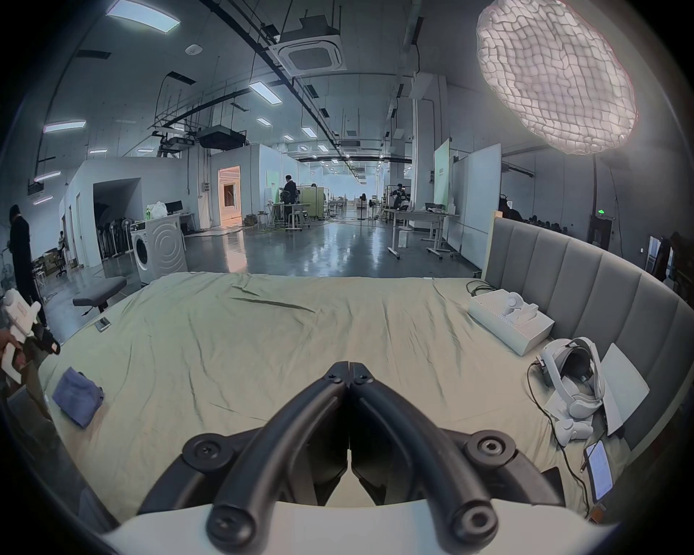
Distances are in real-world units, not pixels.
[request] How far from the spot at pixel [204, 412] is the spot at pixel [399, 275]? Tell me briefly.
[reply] Looks like 2.364 m.
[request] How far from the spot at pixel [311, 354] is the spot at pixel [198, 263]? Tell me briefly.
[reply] Looks like 3.533 m.
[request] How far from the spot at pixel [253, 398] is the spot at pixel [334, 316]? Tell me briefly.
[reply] Looks like 0.382 m.
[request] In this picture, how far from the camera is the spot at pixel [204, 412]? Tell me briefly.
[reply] 0.301 m or so.
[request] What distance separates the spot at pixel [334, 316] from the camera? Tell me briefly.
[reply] 0.688 m or so.
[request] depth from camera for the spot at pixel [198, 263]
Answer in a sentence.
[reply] The spot at pixel [198, 263] sits about 2.987 m away.
